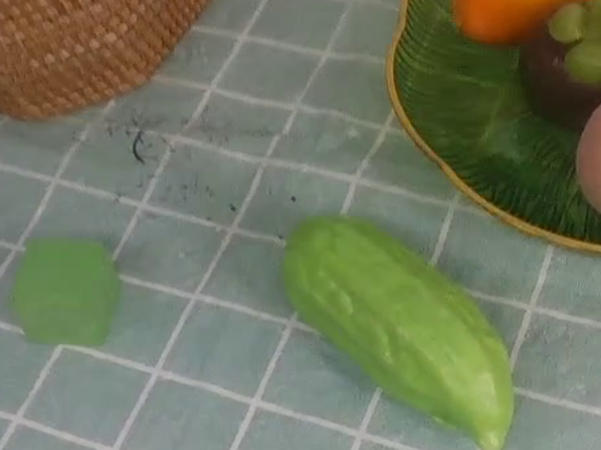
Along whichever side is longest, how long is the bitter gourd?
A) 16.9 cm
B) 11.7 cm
B) 11.7 cm
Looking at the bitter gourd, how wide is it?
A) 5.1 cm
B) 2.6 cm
A) 5.1 cm
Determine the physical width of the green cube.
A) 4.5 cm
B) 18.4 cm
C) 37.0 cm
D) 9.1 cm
A) 4.5 cm
